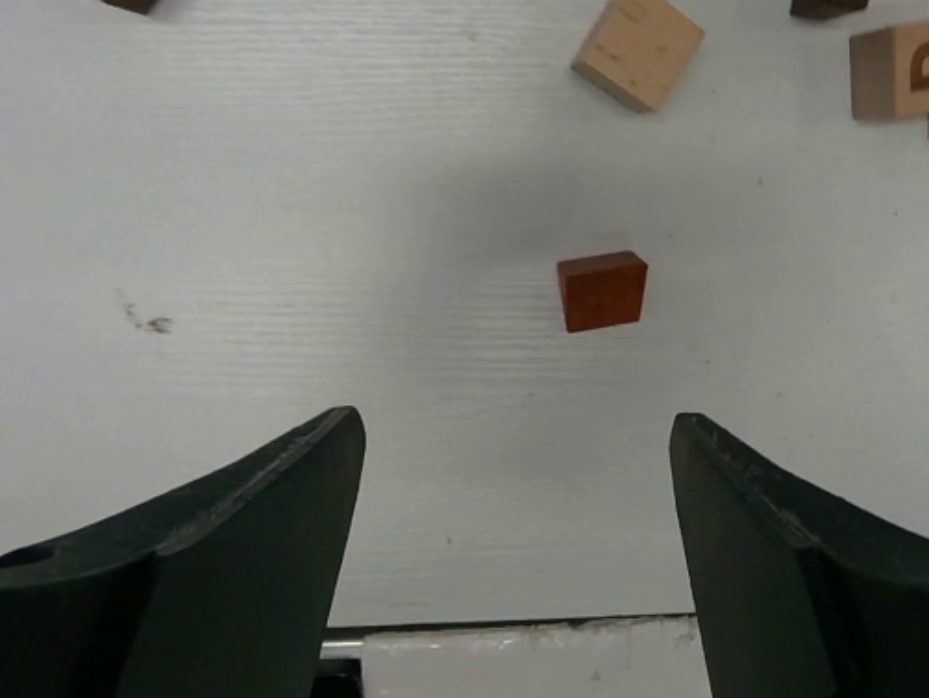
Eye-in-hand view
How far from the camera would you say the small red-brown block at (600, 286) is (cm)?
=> Close to 25.8 cm.
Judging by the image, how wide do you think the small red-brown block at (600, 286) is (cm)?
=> Approximately 3.0 cm.
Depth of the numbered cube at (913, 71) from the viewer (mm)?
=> Roughly 238 mm.
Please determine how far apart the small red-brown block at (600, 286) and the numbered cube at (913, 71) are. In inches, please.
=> About 5.0 in, straight-line.
